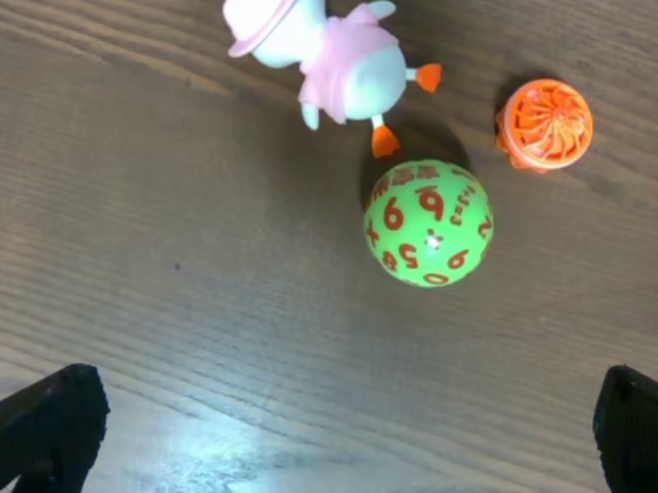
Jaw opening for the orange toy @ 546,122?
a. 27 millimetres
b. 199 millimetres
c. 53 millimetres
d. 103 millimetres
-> c
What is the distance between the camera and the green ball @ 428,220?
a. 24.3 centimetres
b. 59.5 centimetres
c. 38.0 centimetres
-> a
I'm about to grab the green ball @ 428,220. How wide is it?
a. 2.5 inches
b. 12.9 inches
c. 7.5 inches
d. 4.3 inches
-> a
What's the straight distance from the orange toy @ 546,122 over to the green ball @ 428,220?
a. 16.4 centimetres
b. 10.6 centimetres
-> b
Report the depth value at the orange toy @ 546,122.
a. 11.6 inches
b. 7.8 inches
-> a
